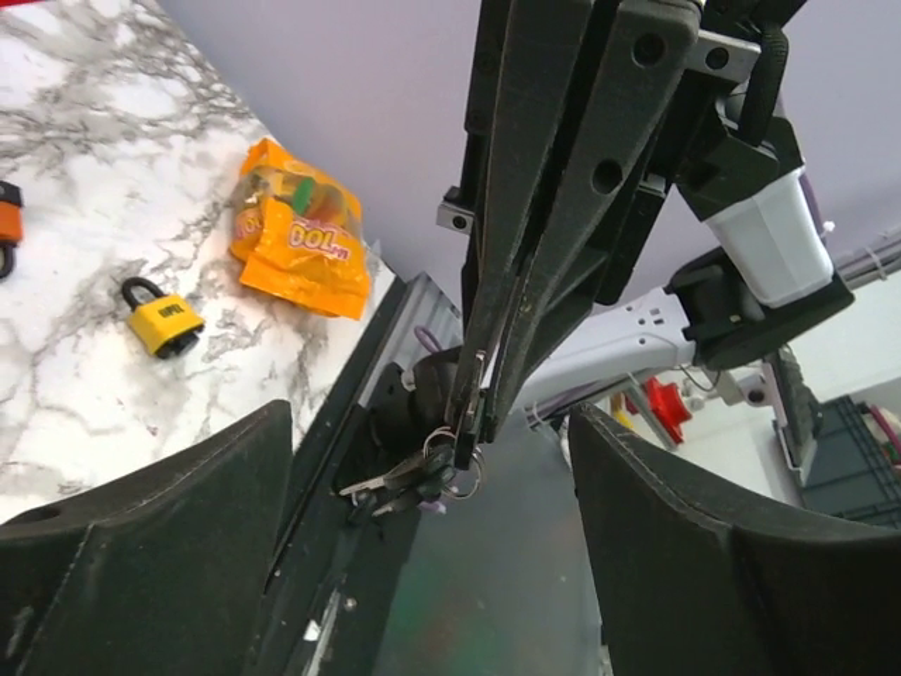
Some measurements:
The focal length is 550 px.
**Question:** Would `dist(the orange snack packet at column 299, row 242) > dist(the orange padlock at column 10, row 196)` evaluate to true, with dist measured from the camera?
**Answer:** Yes.

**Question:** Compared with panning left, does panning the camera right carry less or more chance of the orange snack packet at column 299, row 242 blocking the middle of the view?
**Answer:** Less.

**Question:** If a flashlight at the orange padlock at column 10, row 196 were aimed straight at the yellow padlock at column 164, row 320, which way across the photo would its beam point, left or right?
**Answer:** Right.

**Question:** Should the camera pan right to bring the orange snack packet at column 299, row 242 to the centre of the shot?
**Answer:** No.

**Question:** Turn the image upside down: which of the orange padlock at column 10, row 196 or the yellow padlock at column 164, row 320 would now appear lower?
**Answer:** The orange padlock.

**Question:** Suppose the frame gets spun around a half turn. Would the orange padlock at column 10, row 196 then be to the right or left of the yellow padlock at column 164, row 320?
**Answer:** Right.

